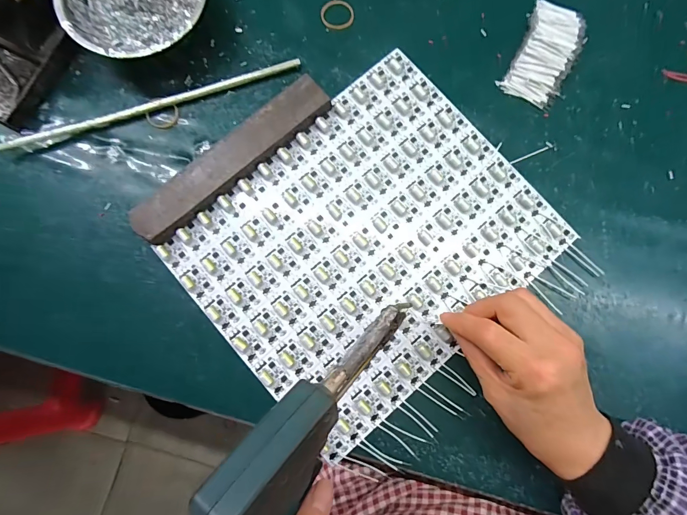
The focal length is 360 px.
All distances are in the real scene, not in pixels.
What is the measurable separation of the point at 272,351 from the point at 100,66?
0.31 meters

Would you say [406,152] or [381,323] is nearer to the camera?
[381,323]

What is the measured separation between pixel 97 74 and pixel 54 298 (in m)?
0.21

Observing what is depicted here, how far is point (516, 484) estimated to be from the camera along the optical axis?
26.9cm

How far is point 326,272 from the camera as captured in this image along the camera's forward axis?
307mm

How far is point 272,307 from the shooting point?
30.6 cm

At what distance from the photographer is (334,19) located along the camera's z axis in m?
0.35

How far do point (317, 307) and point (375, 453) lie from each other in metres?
0.13

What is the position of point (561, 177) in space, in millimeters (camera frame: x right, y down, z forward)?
(201, -73, 318)

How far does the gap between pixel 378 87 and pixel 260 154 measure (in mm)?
126

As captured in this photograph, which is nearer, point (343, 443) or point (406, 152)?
point (343, 443)

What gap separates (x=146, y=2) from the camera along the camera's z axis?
361mm

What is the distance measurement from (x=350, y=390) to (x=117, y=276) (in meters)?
0.23

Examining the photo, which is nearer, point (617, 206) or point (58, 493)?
point (617, 206)

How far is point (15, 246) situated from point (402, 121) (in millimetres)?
356

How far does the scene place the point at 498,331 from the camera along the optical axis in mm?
229

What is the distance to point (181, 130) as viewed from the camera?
1.124 feet

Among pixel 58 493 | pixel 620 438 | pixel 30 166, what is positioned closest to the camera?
pixel 620 438

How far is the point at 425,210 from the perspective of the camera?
315 mm

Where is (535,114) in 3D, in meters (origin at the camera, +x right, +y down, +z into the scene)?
(0.180, -0.132, 0.328)

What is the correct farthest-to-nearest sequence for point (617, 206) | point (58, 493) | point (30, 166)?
point (58, 493) > point (30, 166) > point (617, 206)

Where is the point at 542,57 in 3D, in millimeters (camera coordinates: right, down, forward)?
(183, -182, 323)

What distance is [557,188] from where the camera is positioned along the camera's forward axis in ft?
1.03
